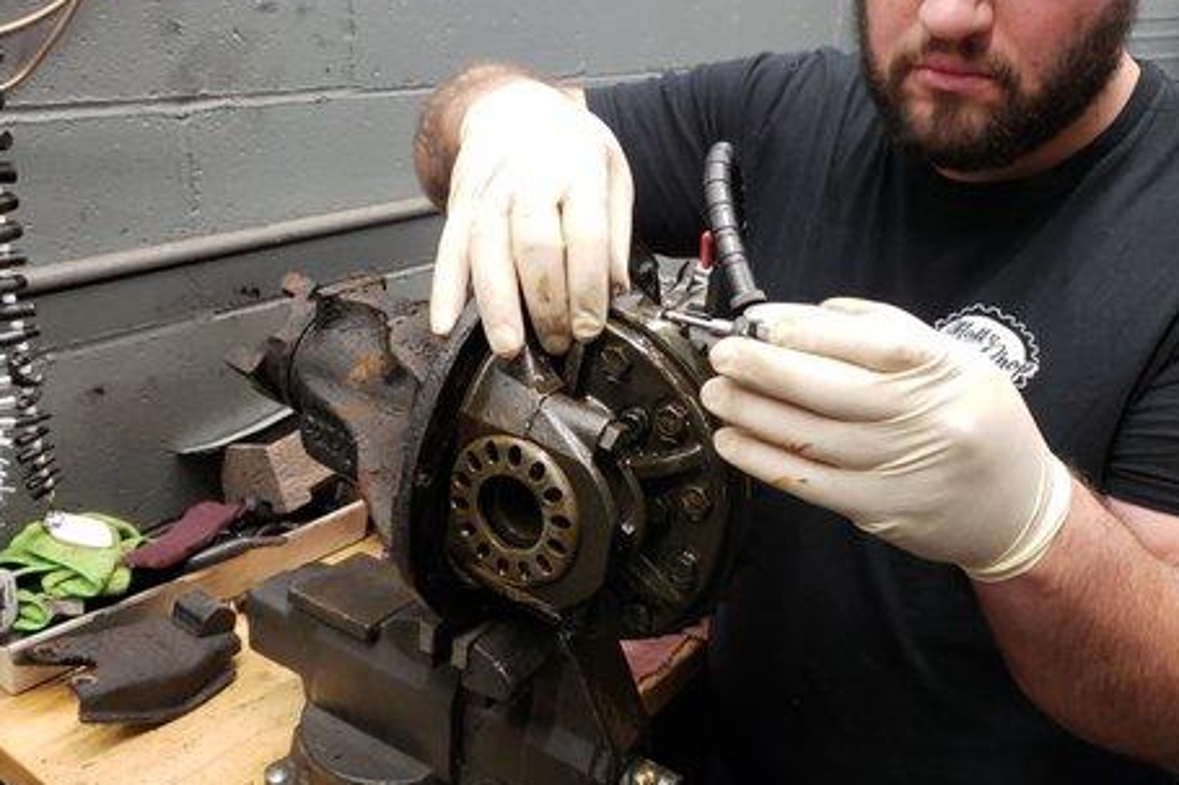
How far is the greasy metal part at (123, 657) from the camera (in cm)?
93.9
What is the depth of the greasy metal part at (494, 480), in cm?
67.9
